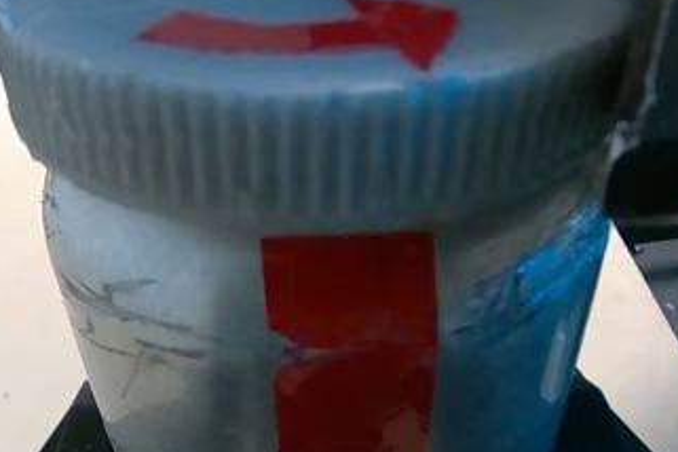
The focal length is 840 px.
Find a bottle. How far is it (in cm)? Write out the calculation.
Position in the image: (307, 425)
Edge pixels: (45, 222), (588, 305)
Size in the image = √((588 - 45)² + (305 - 222)²) = 549 px
Real size ≈ 4.8 cm
Distance = focal length × real size / size in the image = 840 × 4.8 / 549 = 7.3 cm
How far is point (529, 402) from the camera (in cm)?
7.6
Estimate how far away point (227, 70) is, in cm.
5.5
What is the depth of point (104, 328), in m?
0.073
